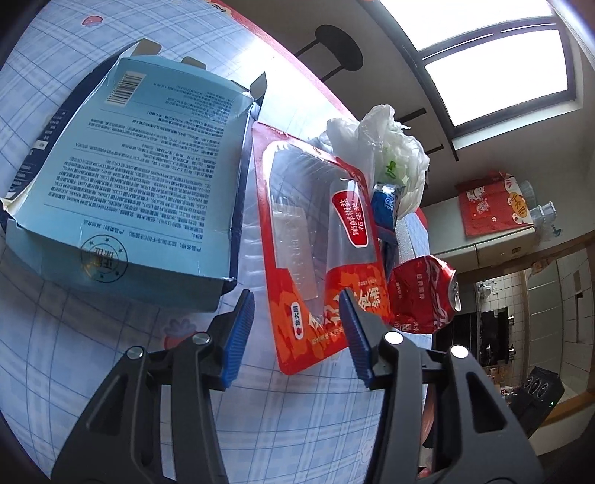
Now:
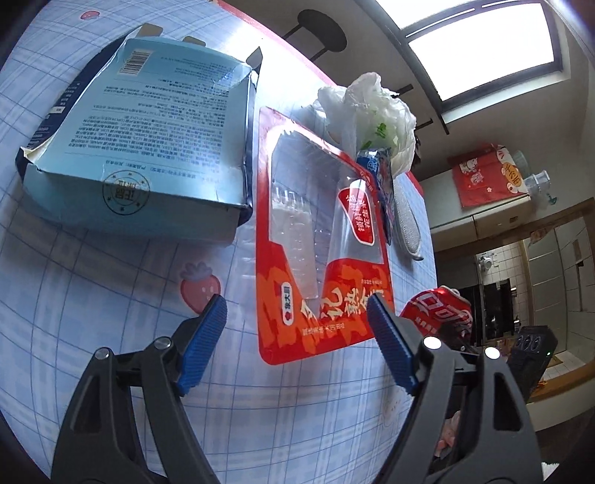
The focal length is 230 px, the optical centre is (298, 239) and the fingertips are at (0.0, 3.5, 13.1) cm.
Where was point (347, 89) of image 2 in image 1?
[361, 124]
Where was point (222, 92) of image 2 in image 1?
[216, 131]
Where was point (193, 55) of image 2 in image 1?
[189, 81]
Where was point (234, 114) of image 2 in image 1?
[227, 160]
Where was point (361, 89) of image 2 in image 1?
[375, 124]
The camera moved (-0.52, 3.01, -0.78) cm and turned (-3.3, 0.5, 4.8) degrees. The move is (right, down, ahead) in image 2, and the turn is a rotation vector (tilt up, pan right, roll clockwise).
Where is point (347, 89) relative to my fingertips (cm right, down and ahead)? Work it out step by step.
In image 1: (361, 124)
Lens distortion: too large to triangulate
Depth by eye ≈ 21.2 cm
Right of the camera ≈ 5.6 cm
Down from the camera ≈ -16.8 cm
From the fingertips = (right, down, depth) − fingertips = (5.6, -16.8, 21.2) − (0.0, 3.5, 13.1) = (5.6, -20.3, 8.1) cm
Would the fingertips close on that exact spot? no
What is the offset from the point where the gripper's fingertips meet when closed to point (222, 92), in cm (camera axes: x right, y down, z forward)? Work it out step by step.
In image 1: (216, 131)
Lens distortion: too large to triangulate
Depth by eye ≈ 12.2 cm
Right of the camera ≈ -5.0 cm
Down from the camera ≈ -9.6 cm
From the fingertips = (right, down, depth) − fingertips = (-5.0, -9.6, 12.2) − (0.0, 3.5, 13.1) = (-5.0, -13.1, -0.9) cm
Would the fingertips close on that exact spot? no
